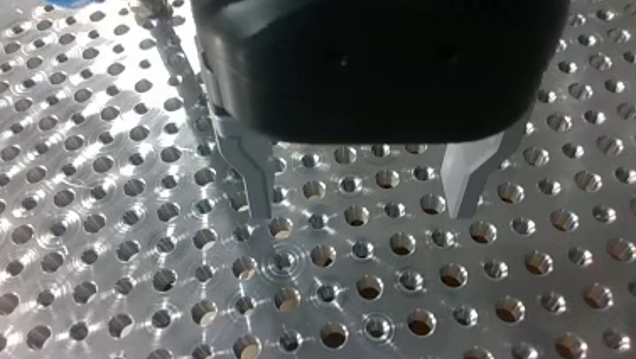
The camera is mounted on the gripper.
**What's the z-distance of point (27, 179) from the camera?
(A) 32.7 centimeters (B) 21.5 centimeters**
(B) 21.5 centimeters

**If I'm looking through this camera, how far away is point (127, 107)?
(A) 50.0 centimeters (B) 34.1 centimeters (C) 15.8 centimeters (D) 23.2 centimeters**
(D) 23.2 centimeters

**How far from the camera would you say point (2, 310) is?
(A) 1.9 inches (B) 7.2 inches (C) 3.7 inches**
(B) 7.2 inches

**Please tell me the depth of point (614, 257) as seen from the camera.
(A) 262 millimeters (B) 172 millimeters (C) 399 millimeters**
(B) 172 millimeters

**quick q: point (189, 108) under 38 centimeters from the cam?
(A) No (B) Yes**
(B) Yes

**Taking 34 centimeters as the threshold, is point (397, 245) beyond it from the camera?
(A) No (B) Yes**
(A) No

